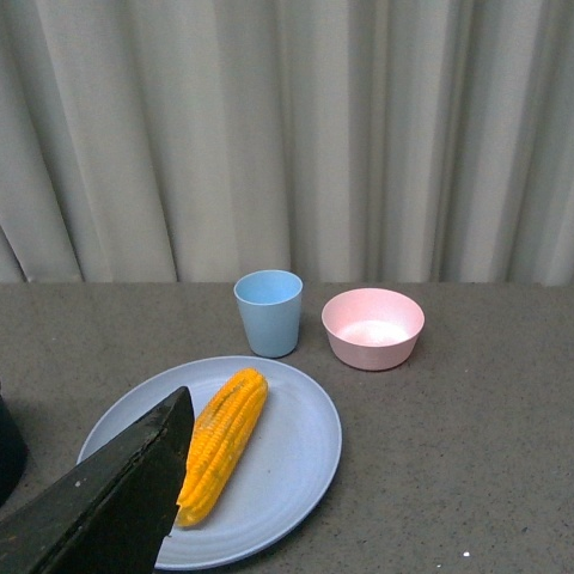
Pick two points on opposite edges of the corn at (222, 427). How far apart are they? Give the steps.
Physical size ~ 15.7 cm
Opposite edges: (175, 522), (252, 368)
Size in pixels = sqrt((252 - 175)**2 + (522 - 368)**2) = 172 px
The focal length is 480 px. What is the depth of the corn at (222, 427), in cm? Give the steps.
Depth = focal length * physical size / size in pixels = 480 * 15.7 / 172 = 43.8 cm
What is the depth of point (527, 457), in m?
0.434
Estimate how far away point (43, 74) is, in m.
0.576
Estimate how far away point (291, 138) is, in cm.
63.8
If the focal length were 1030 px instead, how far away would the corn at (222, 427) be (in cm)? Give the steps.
Depth = focal length * physical size / size in pixels = 1030 * 15.7 / 172 = 94.0 cm
